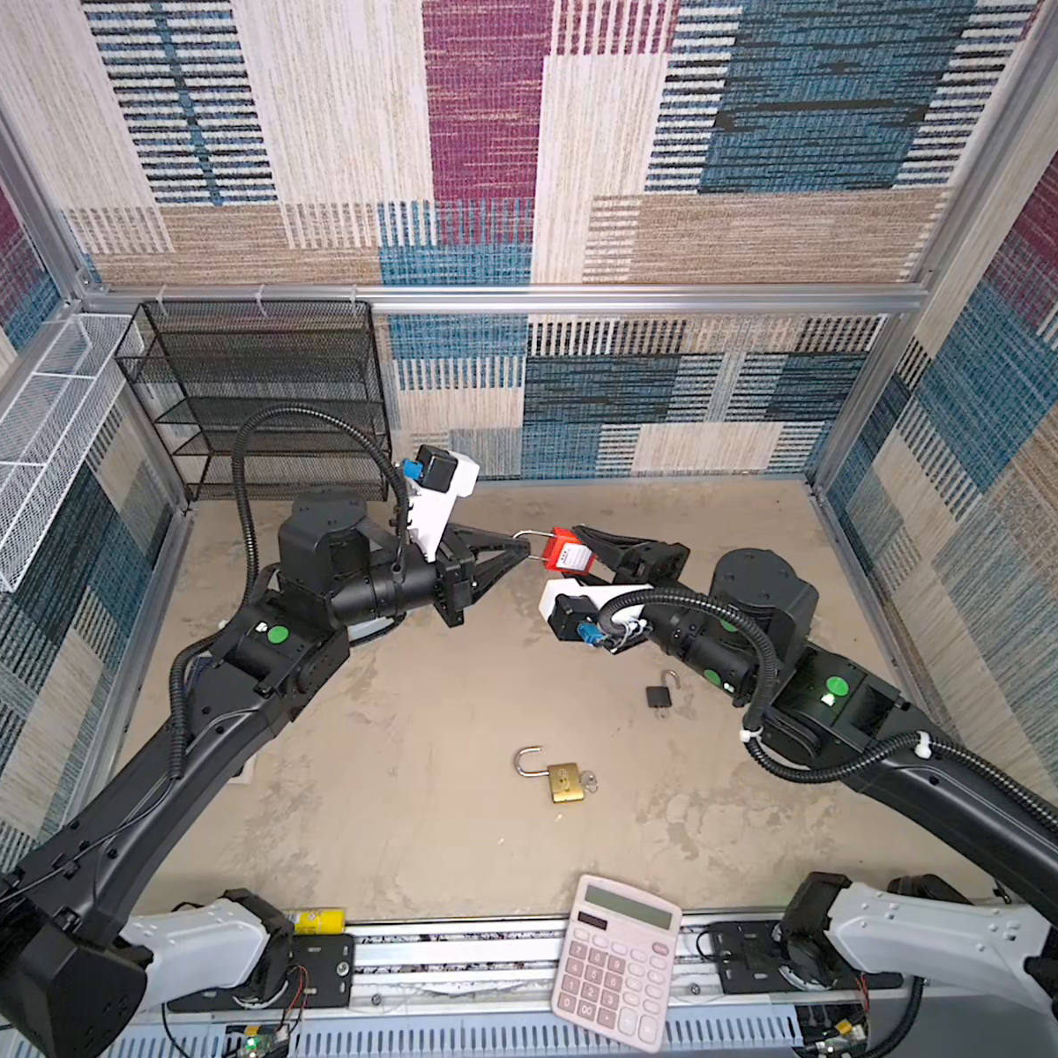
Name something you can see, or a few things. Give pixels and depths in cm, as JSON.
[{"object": "black wire mesh shelf", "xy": [202, 365], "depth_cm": 106.2}, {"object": "small black padlock", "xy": [651, 698], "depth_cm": 95.5}]
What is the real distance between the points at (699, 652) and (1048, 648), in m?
0.548
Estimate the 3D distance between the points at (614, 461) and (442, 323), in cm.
42.8
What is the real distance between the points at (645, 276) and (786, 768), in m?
0.746
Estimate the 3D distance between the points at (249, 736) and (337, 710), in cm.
48.2
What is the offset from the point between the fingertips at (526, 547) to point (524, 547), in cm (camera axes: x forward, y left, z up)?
-0.6, 0.3, 0.0
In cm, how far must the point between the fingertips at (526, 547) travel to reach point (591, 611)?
8.7
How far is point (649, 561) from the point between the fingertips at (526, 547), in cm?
12.6
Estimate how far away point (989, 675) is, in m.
0.881
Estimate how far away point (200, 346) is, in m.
1.047
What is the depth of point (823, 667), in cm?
50.7
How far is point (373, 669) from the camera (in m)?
0.994
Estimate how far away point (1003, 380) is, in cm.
84.6
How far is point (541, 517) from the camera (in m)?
1.200
